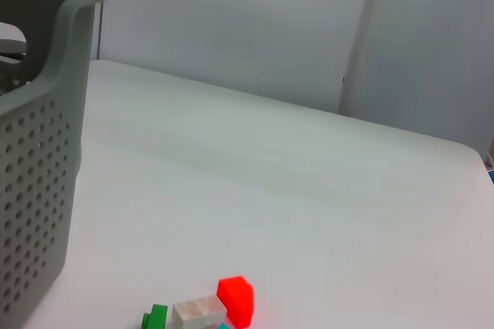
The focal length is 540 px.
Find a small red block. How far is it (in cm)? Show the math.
Position in the image: (234, 293)
Endpoints: (224, 305), (253, 300)
Size in the image = sqrt((253 - 224)**2 + (305 - 300)**2) = 29 px
Real size ~ 1.9 cm
Distance from the camera = focal length * real size / size in the image = 540 * 1.9 / 29 = 35.4 cm
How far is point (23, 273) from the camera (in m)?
0.30
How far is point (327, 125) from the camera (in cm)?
75.4
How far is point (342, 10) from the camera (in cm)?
80.1
